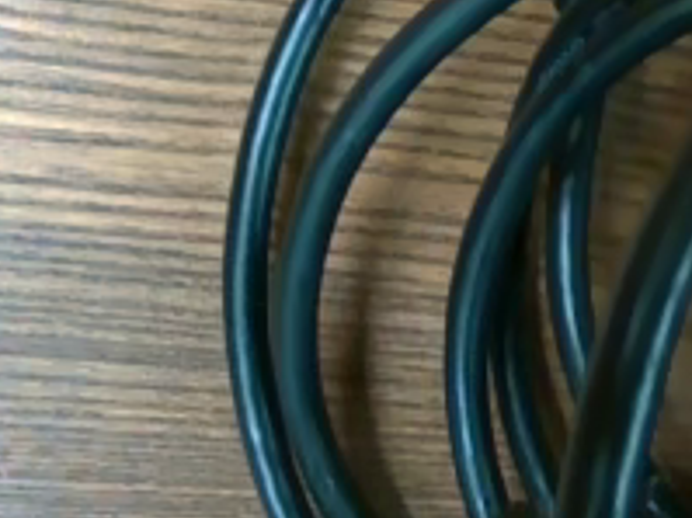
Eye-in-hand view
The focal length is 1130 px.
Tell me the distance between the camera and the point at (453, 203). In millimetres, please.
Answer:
I'd say 157 mm.
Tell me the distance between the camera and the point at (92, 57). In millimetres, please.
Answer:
I'd say 151 mm.
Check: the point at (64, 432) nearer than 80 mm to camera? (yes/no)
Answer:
No.
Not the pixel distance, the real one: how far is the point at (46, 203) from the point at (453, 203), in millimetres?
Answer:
It's about 52 mm.
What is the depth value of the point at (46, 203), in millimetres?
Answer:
The depth is 155 mm.
